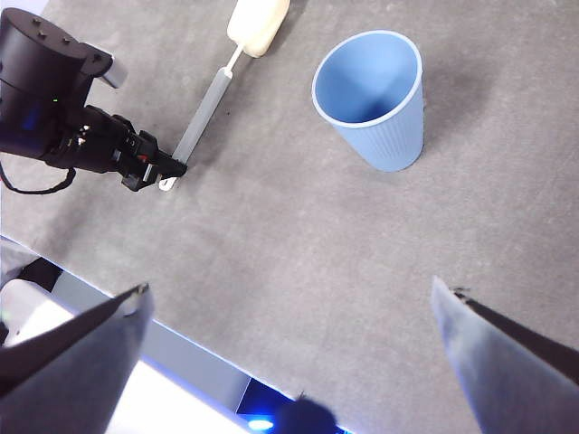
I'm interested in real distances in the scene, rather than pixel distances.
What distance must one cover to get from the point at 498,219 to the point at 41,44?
1.232 ft

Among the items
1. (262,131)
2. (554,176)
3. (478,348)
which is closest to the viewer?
(478,348)

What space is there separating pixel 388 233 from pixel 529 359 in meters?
0.295

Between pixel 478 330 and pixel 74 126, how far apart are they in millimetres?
368

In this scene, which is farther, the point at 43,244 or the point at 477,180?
the point at 43,244

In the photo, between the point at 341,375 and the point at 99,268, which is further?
the point at 99,268

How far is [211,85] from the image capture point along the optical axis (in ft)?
1.614

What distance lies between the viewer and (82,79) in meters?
0.337

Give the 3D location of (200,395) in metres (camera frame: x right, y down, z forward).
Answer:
(-0.095, 0.177, 0.404)

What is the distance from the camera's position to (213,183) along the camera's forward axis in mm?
470

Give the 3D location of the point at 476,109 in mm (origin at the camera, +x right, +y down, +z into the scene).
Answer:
(162, -96, 371)

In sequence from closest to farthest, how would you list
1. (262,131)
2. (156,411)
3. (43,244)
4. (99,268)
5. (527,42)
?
(527,42)
(156,411)
(262,131)
(99,268)
(43,244)

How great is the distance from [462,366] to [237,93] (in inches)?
17.90

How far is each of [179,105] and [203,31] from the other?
11.5 centimetres

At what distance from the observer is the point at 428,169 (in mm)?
371

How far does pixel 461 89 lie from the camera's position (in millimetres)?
383

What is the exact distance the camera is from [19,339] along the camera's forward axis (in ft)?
1.663

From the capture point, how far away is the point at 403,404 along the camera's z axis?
32.0cm

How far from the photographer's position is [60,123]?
1.141 ft

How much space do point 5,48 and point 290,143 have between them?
0.257 metres

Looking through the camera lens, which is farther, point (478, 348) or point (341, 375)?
point (341, 375)

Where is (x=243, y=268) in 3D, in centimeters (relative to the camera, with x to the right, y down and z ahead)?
(-5.4, 5.5, 41.7)

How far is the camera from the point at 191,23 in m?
0.577
